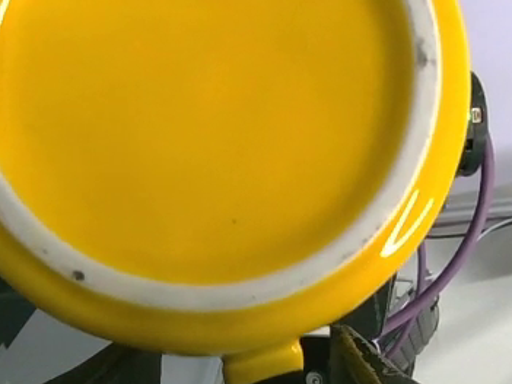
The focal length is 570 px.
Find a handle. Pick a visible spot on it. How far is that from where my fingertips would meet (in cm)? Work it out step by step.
Where the fingertips would meet: pixel (243, 334), depth: about 14.9 cm
Handle: pixel (266, 359), depth: about 8.9 cm
Forward = object depth - fingertip depth = 8.9 - 14.9 = -6.0 cm
Right of the fingertips: about 0.6 cm
Down from the fingertips: about -0.3 cm
Total distance = sqrt(forward^2 + right^2 + down^2) = sqrt((-6.0)^2 + 0.6^2 + (-0.3)^2) = 6.0 cm
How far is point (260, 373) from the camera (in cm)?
9.0
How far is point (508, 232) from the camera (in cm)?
94.8
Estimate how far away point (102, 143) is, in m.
0.08
